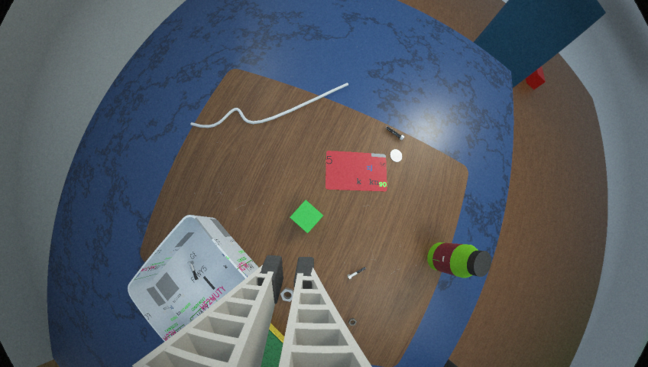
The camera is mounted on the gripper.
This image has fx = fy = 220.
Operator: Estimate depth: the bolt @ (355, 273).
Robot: 10.8 in
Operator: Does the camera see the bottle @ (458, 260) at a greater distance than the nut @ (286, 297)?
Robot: nope
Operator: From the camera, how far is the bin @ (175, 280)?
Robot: 9.9 in
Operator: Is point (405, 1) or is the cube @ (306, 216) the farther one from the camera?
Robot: point (405, 1)
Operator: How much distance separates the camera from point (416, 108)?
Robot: 13.2 in
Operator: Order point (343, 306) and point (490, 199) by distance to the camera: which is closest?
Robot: point (343, 306)
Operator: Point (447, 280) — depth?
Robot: 11.2 in
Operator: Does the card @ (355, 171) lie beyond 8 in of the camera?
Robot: yep
